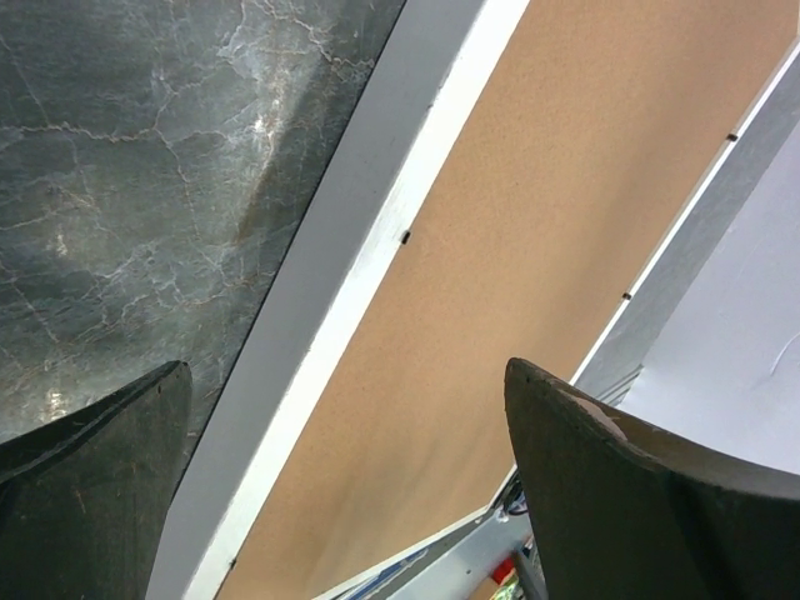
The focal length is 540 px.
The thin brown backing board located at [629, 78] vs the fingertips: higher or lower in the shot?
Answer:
higher
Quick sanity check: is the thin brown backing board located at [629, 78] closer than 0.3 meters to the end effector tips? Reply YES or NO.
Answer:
YES
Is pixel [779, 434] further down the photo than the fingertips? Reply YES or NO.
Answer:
YES
